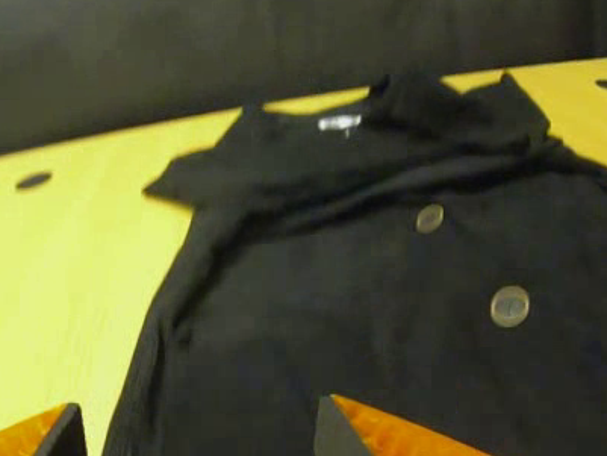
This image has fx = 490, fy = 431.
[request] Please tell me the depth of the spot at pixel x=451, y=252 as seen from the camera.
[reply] I'd say 30.3 cm.
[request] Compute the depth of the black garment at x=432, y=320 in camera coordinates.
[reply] Close to 25.6 cm.
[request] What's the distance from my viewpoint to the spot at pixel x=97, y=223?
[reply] I'd estimate 40.2 cm.
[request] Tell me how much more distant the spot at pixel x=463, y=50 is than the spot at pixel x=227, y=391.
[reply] Something like 50.5 cm.
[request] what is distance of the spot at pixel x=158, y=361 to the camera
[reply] Approximately 24.8 cm.
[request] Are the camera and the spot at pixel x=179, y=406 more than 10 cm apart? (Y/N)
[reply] Y
